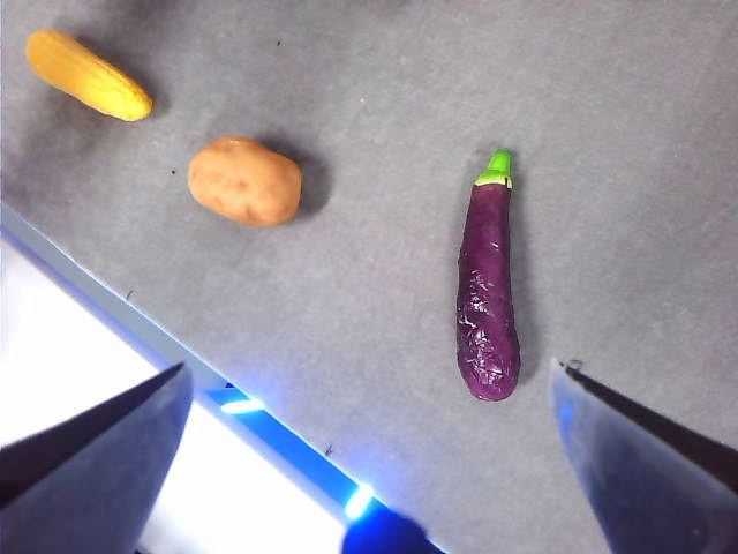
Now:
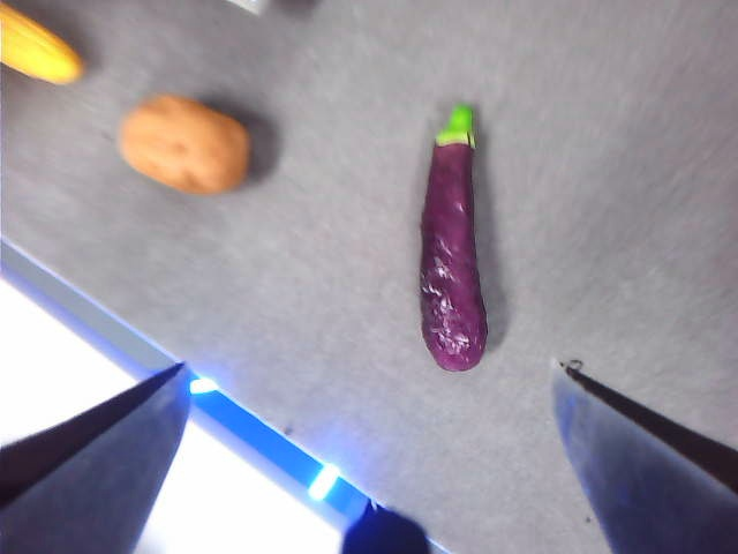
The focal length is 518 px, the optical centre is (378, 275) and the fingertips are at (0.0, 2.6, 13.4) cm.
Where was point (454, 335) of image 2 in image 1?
[487, 365]
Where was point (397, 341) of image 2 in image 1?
[434, 369]
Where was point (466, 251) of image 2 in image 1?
[501, 286]
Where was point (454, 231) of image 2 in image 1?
[490, 267]
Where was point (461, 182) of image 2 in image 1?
[498, 222]
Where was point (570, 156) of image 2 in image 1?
[603, 200]
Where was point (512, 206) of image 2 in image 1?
[547, 245]
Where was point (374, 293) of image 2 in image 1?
[413, 324]
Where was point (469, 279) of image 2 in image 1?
[504, 314]
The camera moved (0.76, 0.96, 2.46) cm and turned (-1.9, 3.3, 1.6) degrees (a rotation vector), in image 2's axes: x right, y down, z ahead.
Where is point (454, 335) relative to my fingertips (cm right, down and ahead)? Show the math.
Same point in image 1: (487, 365)
Lens distortion: small
Without the rotation = (487, 365) rotated by (1.9, -3.3, -1.6) degrees = (458, 344)
Parallax in y = 344 - 335 = 9 px, too small to triangulate
Depth by eye ≈ 31.6 cm
Right of the camera = (x - centre x) · depth / focal length = (454 - 378) · 31.6 / 518 = 4.6 cm
Down from the camera = (y - centre y) · depth / focal length = (335 - 275) · 31.6 / 518 = 3.7 cm
From the fingertips = (right, down, depth) - fingertips = (4.6, 3.7, 31.6) - (0.0, 2.6, 13.4) = (4.6, 1.1, 18.2) cm
Would the fingertips close on that exact spot? no
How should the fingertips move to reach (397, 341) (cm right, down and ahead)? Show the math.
Same point in image 1: (434, 369)
Lens distortion: small
Without the rotation = (434, 369) rotated by (1.9, -3.3, -1.6) degrees = (406, 350)
Parallax in x = 406 - 397 = 9 px, too small to triangulate
Depth by eye ≈ 36.1 cm
Right of the camera = (x - centre x) · depth / focal length = (397 - 378) · 36.1 / 518 = 1.3 cm
Down from the camera = (y - centre y) · depth / focal length = (341 - 275) · 36.1 / 518 = 4.6 cm
From the fingertips = (right, down, depth) - fingertips = (1.3, 4.6, 36.1) - (0.0, 2.6, 13.4) = (1.3, 2.0, 22.7) cm
Would the fingertips close on that exact spot? no
